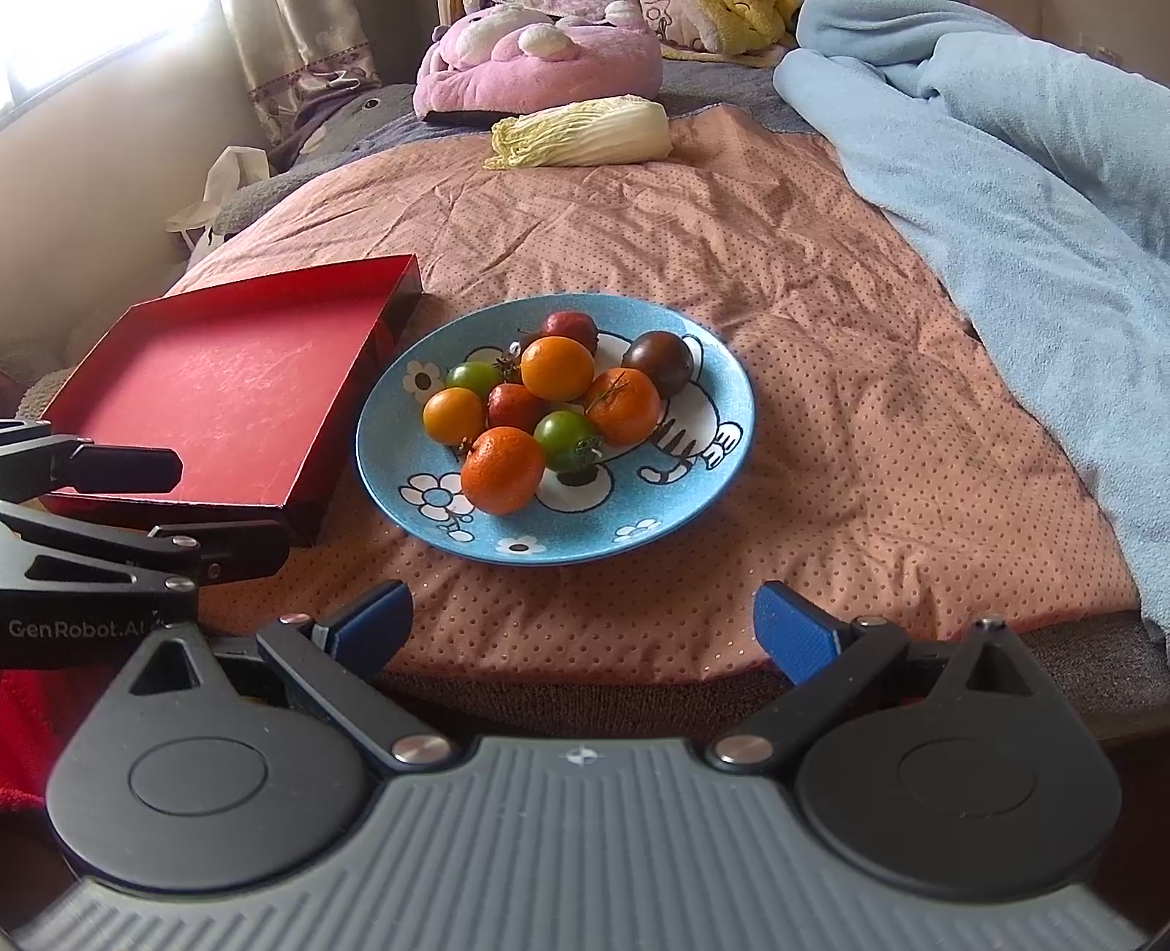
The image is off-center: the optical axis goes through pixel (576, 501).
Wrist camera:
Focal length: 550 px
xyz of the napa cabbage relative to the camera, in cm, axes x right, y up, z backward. [0.1, 33.9, -49.8]
